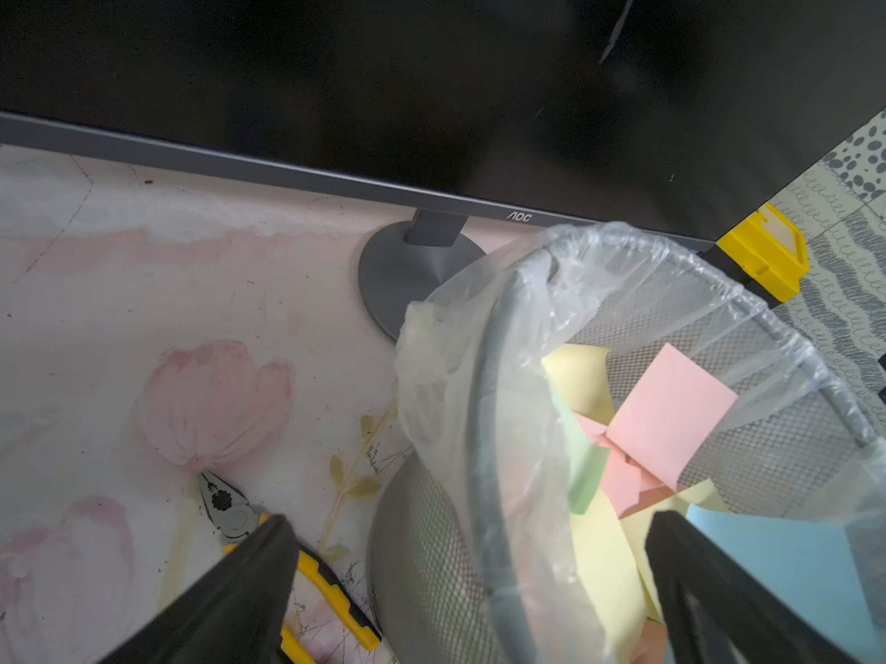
Determine whether the gripper is lined up with the yellow sticky note at (603, 559) to a tolerance of 2 inches. Return a boolean.
False
Tell me whether the jaws would still fall short of the yellow sticky note at (603, 559) once pushed 4 inches along their axis. Return a boolean.
False
